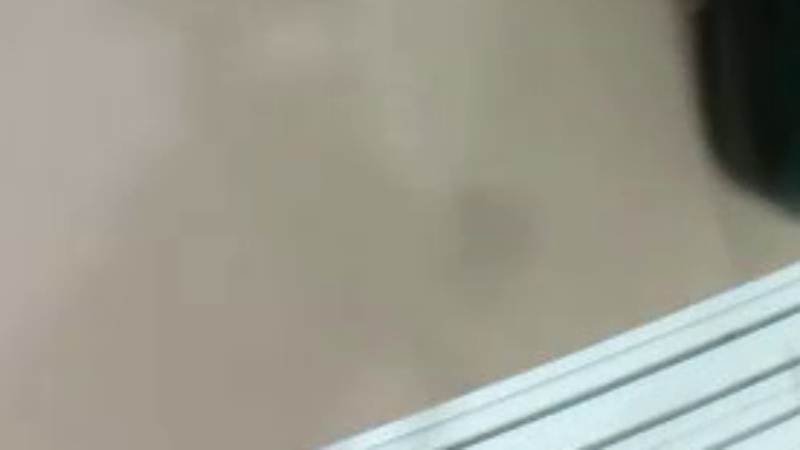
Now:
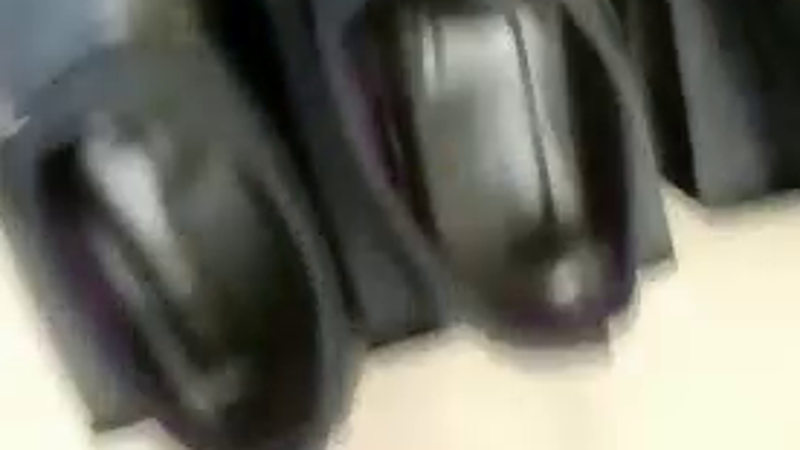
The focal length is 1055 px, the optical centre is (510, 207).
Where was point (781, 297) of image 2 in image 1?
out of view
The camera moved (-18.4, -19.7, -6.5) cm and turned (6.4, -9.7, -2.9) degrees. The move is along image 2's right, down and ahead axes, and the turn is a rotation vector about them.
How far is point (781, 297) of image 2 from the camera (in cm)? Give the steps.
In image 1: out of view, so can't triangulate
Depth by eye ≈ 42.1 cm
